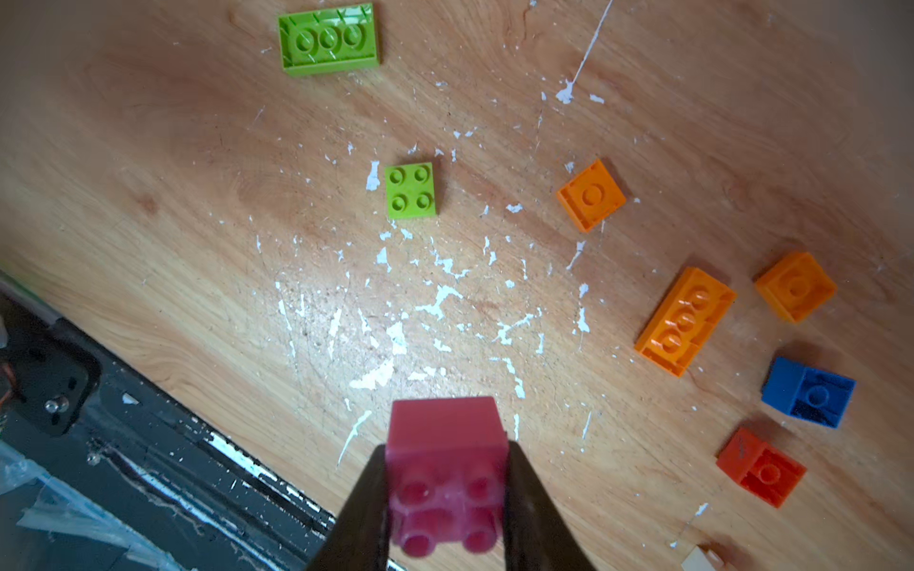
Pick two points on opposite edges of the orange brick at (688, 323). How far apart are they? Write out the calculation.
Actual size ≈ 3.7 cm
Edges: (661, 304), (708, 337)
Apparent size = sqrt((708 - 661)^2 + (337 - 304)^2) = 57 px
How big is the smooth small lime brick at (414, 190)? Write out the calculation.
Actual size ≈ 3.1 cm
Edges: (386, 193), (433, 189)
Apparent size = sqrt((433 - 386)^2 + (193 - 189)^2) = 47 px
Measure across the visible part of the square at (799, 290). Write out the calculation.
Actual size ≈ 3.7 cm
Edges: (777, 263), (814, 309)
Apparent size = sqrt((814 - 777)^2 + (309 - 263)^2) = 59 px
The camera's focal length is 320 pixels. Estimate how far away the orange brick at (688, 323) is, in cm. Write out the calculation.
Distance = focal length * actual size / apparent size = 320 * 3.7 / 57 = 20.8 cm
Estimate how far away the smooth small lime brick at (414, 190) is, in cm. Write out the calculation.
Distance = focal length * actual size / apparent size = 320 * 3.1 / 47 = 21.1 cm
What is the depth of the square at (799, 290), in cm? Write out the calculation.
Distance = focal length * actual size / apparent size = 320 * 3.7 / 59 = 20.1 cm
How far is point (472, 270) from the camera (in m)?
0.232
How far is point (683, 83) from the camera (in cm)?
20.9
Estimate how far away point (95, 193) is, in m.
0.246
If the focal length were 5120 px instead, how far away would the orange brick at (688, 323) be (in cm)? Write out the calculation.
Distance = focal length * actual size / apparent size = 5120 * 3.7 / 57 = 332.4 cm
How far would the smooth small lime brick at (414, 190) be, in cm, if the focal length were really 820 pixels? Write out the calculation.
Distance = focal length * actual size / apparent size = 820 * 3.1 / 47 = 54.1 cm
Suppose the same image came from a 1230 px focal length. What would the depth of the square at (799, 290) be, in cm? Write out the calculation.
Distance = focal length * actual size / apparent size = 1230 * 3.7 / 59 = 77.1 cm
